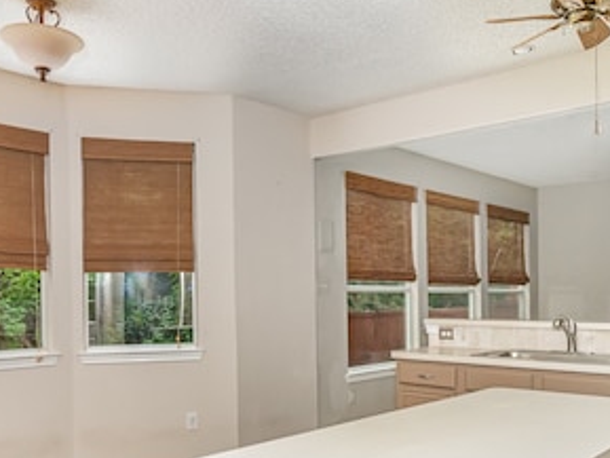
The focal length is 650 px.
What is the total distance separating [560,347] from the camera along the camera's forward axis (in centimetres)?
423

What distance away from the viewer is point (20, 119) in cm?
432

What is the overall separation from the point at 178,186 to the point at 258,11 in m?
1.62

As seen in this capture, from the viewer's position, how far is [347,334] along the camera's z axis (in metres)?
5.42

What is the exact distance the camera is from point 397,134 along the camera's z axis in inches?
195

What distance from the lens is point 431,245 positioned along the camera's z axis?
19.4ft

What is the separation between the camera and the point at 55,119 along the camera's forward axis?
4511mm

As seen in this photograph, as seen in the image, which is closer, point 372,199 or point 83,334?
point 83,334

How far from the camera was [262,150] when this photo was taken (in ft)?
16.4

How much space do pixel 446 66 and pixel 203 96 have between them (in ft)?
5.53

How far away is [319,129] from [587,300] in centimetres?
240

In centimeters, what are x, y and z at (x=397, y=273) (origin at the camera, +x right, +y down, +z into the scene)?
(79, 40, 567)

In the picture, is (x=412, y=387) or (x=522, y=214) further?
(x=522, y=214)

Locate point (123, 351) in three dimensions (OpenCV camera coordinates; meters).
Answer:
(-1.29, 0.87, 4.49)

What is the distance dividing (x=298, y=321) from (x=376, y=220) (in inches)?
46.1

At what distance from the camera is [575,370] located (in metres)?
3.44

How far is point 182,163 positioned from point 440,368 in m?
2.29

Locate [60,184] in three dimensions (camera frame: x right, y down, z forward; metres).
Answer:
(-1.68, -0.29, 4.48)

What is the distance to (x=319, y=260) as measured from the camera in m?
5.29

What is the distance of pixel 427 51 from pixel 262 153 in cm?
148

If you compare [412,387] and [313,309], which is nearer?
[412,387]
